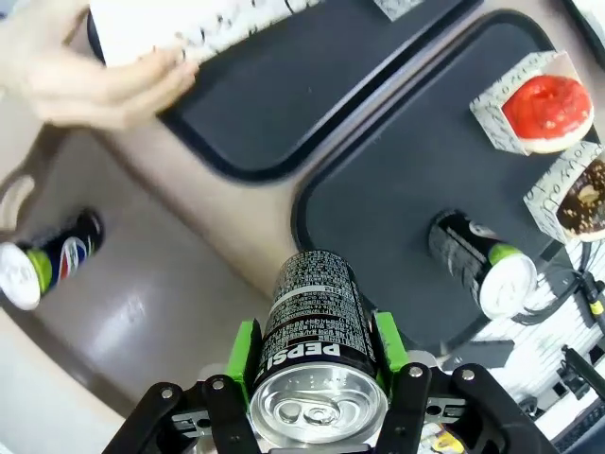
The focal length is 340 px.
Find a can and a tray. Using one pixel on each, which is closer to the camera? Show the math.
Can: at (318, 394), depth: about 11.9 cm
Tray: at (423, 158), depth: about 29.8 cm
Comparison: 11.9 < 29.8
Closer: can
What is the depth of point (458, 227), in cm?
27.8
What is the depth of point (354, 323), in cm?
15.1
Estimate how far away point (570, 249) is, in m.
0.503
